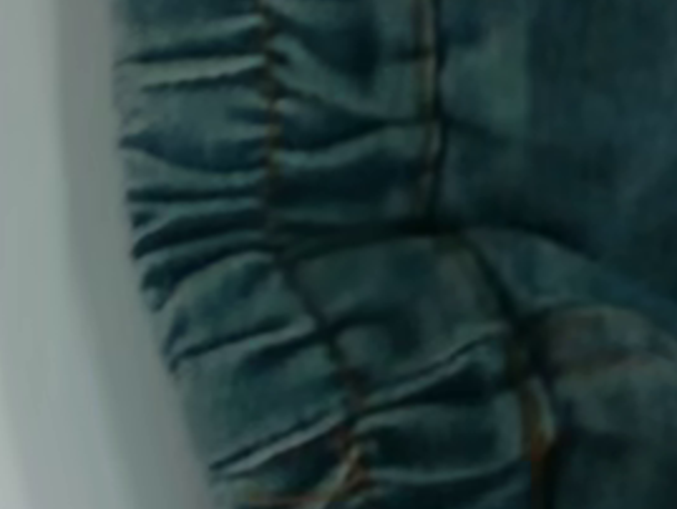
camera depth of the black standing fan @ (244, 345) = can't see any black standing fan
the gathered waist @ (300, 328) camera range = 19.3 centimetres
